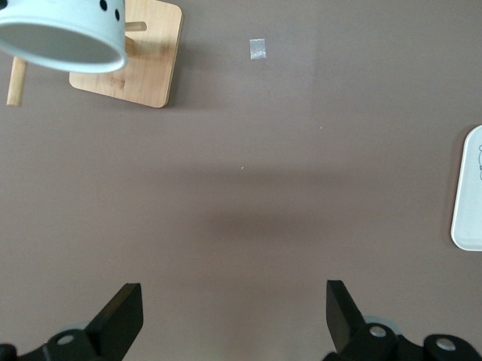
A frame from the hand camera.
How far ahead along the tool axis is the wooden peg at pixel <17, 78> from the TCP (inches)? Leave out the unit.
4.9
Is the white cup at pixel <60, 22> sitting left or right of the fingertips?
left
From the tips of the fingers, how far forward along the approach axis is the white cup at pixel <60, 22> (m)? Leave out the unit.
0.065
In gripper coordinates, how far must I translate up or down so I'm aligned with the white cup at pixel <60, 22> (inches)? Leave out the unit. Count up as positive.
6.3
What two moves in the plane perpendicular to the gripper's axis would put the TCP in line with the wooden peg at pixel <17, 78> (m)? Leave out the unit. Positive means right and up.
-0.204, 0.134
